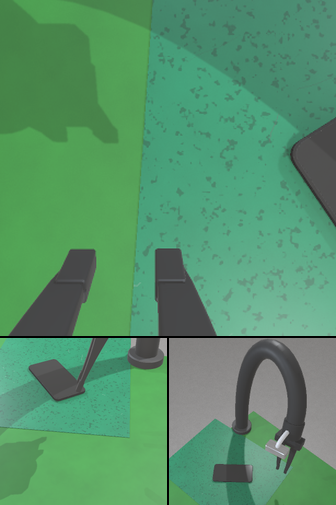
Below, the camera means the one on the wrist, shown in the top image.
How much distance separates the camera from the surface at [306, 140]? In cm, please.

Roughly 22.8cm from the viewpoint.

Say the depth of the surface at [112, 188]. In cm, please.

Close to 23.7cm.

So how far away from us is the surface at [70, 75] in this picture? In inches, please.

That's 9.6in.

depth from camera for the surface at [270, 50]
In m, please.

It's roughly 0.242m from the lens.

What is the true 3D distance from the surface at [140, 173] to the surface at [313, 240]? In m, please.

0.117m

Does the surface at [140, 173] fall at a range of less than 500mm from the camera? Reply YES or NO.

YES

